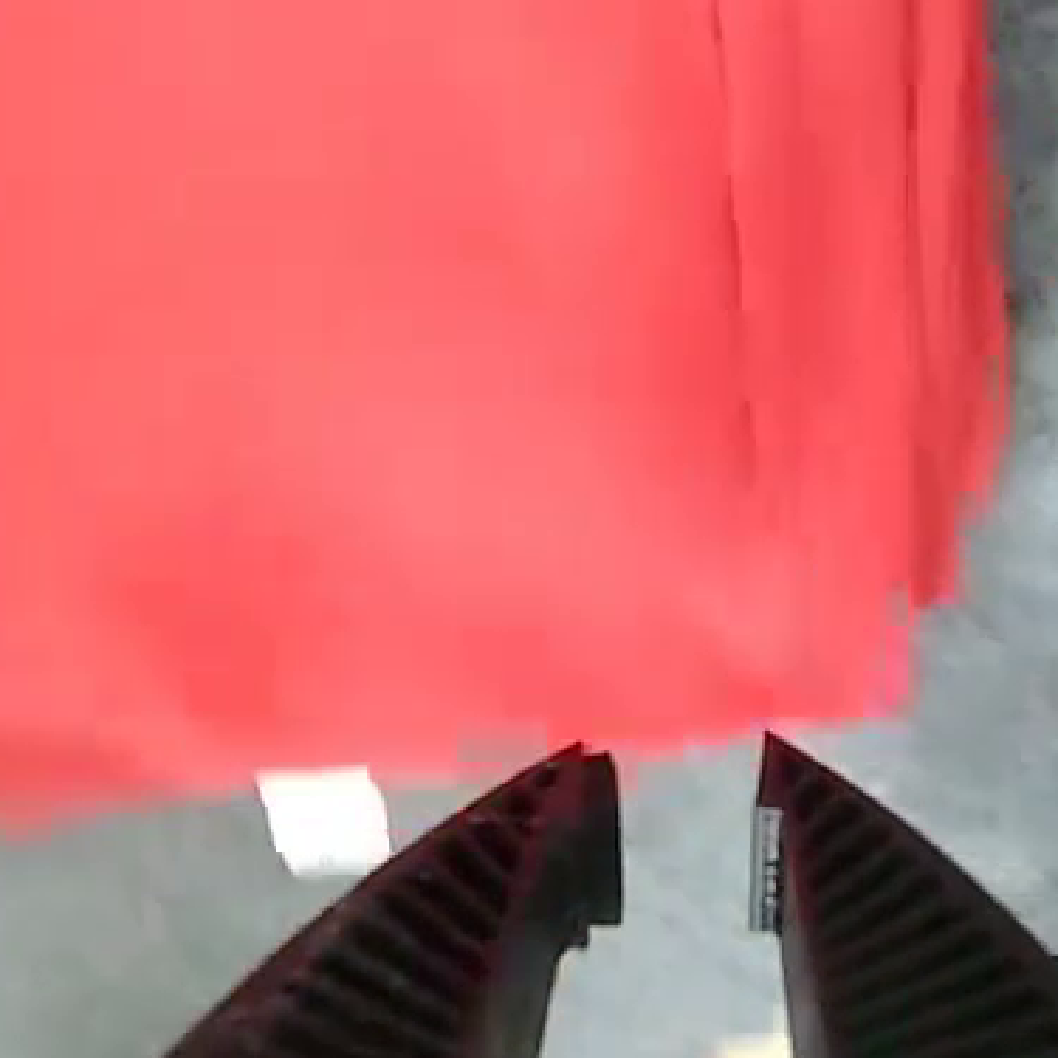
Input: gripper aperture needed for the tag at [328, 816]? A rough figure will do. Write numbers in words.
Output: Two centimetres.
Input: Depth to the tag at [328, 816], please. A rough figure will do. Write numbers in words.
Output: Twenty centimetres.
